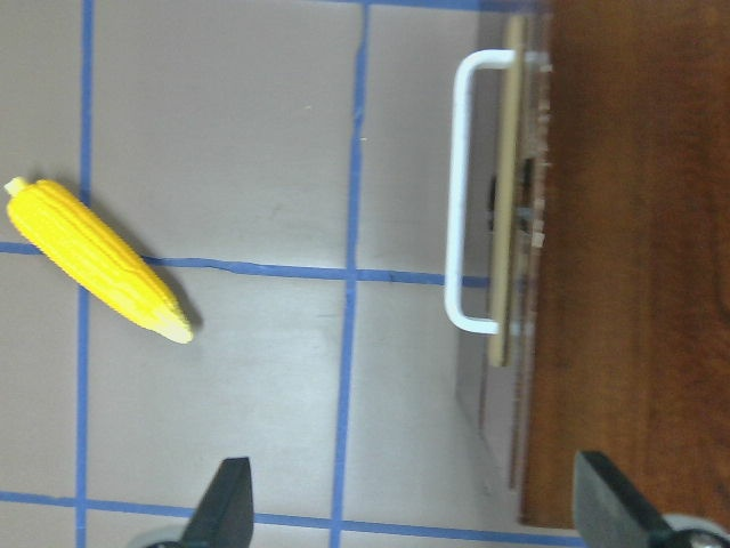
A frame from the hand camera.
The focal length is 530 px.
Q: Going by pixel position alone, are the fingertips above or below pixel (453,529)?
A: above
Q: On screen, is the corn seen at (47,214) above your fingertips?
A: yes
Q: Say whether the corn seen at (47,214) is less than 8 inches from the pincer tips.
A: no
